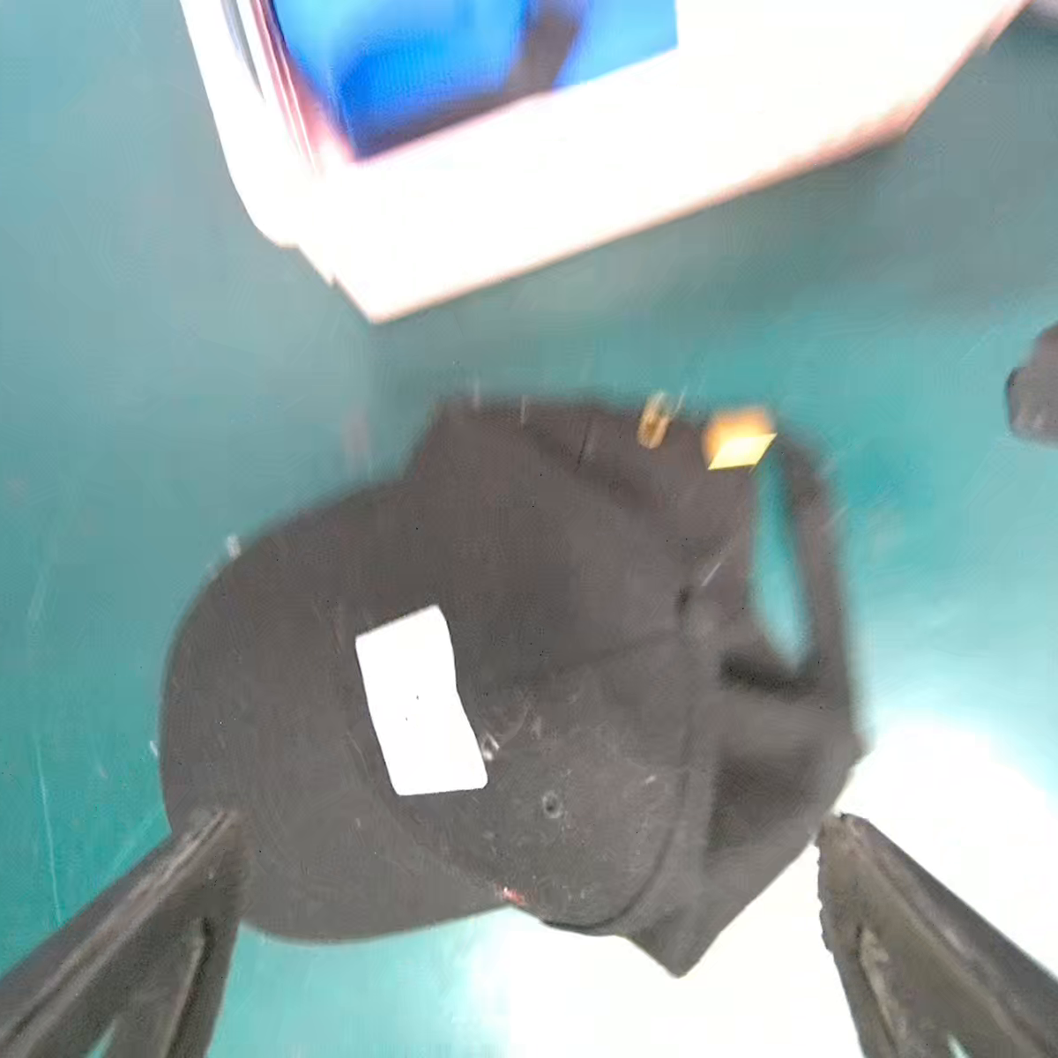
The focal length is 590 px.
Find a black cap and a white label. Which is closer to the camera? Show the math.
Black cap: pixel (670, 751), depth ≈ 17.0 cm
White label: pixel (406, 655), depth ≈ 19.3 cm
Comparison: 17.0 < 19.3
Closer: black cap
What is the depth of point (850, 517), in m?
0.25
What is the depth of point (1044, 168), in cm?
26.2
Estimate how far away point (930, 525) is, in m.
0.25
